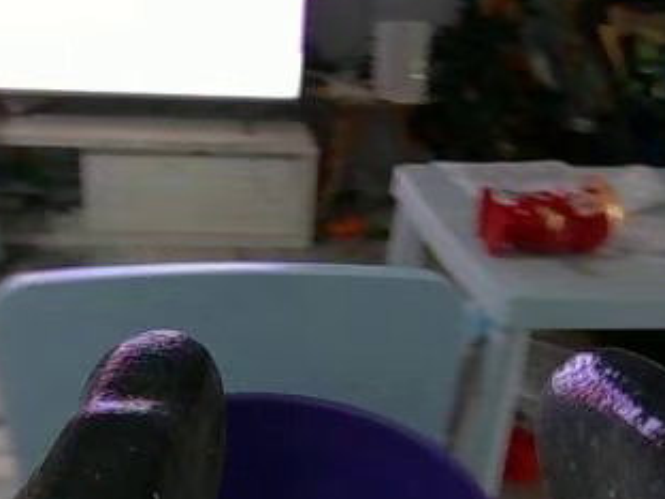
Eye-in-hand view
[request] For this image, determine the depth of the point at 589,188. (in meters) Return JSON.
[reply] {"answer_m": 1.187}
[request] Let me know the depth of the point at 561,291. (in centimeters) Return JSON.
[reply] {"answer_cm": 107.3}
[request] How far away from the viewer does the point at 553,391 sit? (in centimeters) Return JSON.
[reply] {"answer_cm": 10.1}
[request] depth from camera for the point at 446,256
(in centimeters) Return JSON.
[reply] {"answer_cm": 119.7}
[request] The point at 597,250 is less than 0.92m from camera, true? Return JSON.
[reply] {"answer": false}
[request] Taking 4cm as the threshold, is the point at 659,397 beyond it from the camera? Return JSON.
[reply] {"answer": true}
